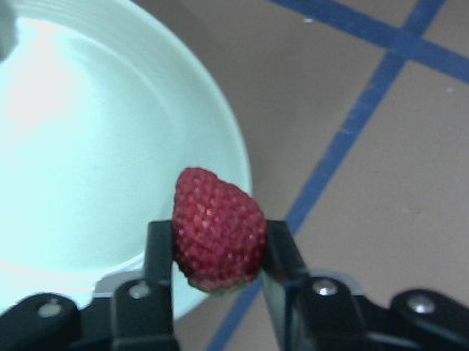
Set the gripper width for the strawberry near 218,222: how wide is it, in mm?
27 mm.

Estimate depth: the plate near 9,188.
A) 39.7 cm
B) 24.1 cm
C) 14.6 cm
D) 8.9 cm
B

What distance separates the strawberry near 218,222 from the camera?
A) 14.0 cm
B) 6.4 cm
A

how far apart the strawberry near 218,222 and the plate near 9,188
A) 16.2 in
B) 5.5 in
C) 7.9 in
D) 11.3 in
B

